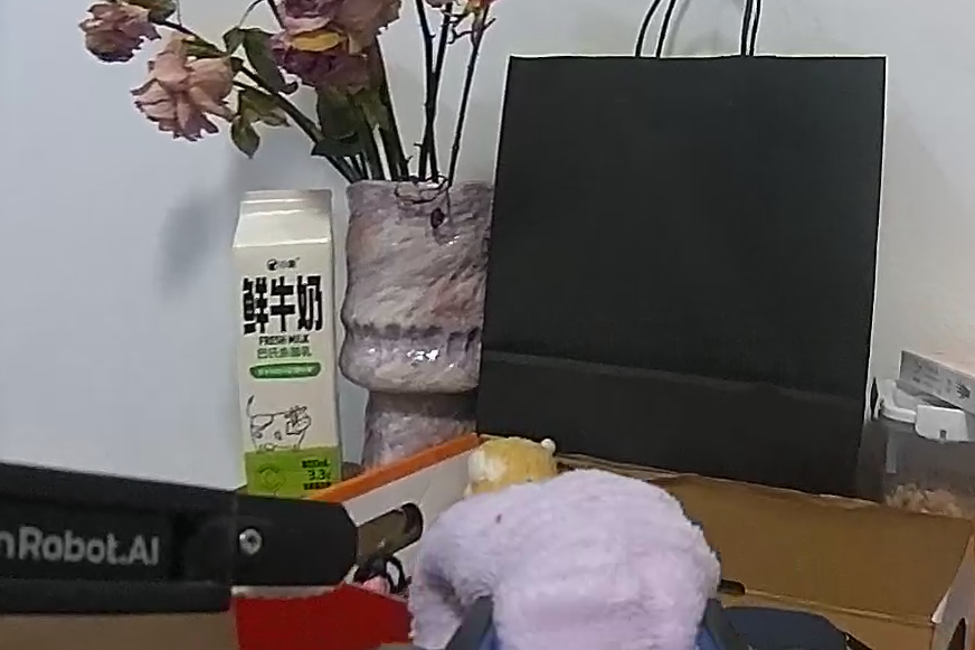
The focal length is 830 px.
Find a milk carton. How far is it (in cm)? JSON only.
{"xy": [282, 232], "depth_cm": 54.0}
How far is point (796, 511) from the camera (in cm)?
46.4
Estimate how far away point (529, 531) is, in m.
0.137
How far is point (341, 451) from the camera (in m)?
0.597
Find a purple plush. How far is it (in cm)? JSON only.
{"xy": [598, 575], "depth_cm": 12.3}
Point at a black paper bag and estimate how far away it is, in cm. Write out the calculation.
Pixel: (685, 217)
Edge pixels: (667, 467), (698, 58)
Size in the image = √((698 - 667)² + (467 - 58)²) = 410 px
Physical size ≈ 25.2 cm
Depth = focal length · physical size / size in the image = 830 · 25.2 / 410 = 51.0 cm
